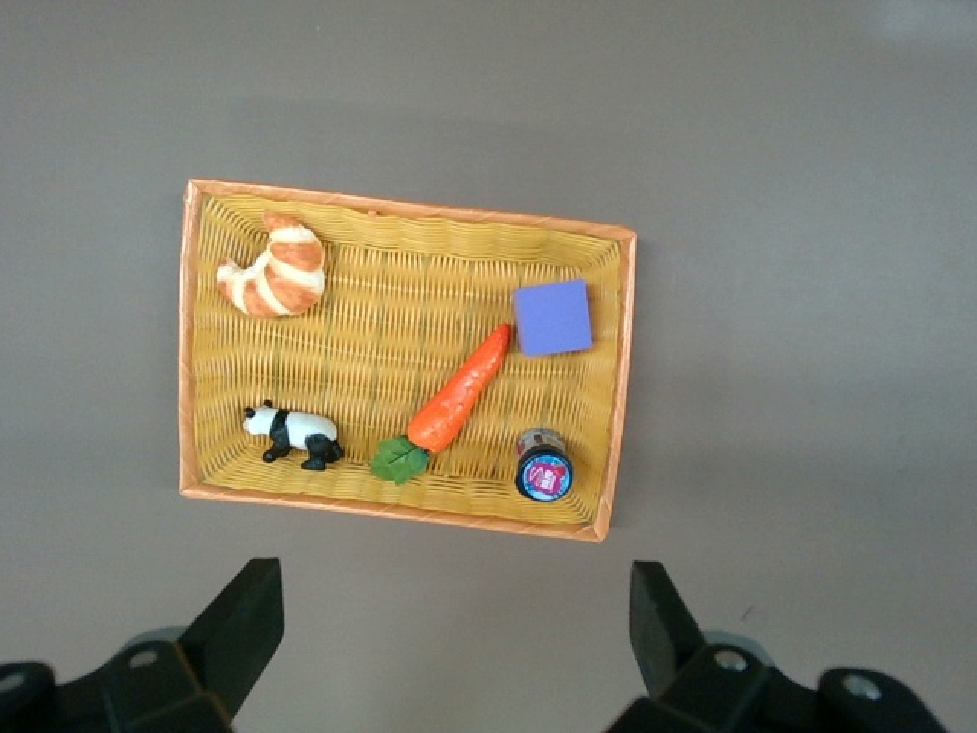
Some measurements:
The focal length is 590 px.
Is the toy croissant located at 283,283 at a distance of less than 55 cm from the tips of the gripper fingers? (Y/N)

Y

